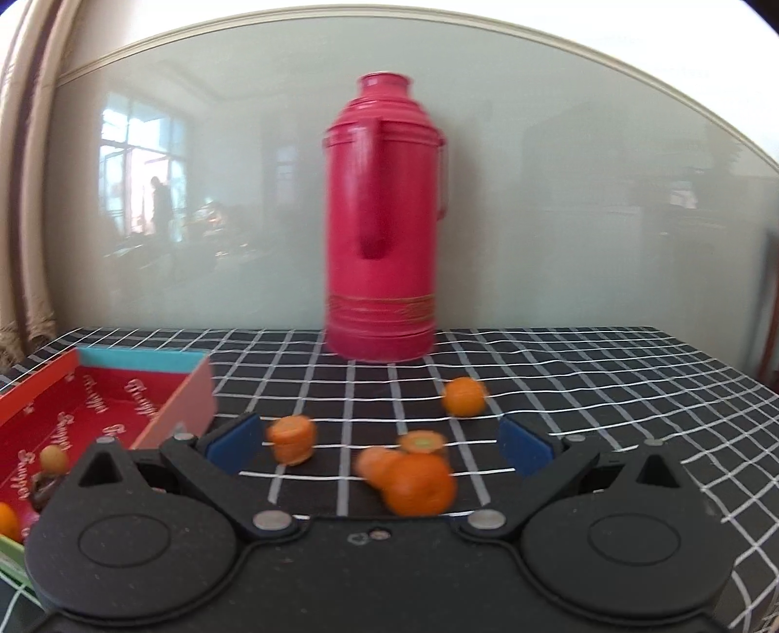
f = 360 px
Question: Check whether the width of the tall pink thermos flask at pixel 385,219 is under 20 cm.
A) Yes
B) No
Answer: A)

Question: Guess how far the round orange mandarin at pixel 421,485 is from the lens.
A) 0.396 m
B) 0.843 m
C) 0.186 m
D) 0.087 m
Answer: C)

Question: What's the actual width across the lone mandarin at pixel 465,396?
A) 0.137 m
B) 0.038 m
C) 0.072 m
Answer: B)

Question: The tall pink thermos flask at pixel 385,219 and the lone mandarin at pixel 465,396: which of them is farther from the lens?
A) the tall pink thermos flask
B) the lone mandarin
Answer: A)

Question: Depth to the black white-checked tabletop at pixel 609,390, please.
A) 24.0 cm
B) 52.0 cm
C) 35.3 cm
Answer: C)

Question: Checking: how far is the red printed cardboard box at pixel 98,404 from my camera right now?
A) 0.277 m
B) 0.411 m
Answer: A)

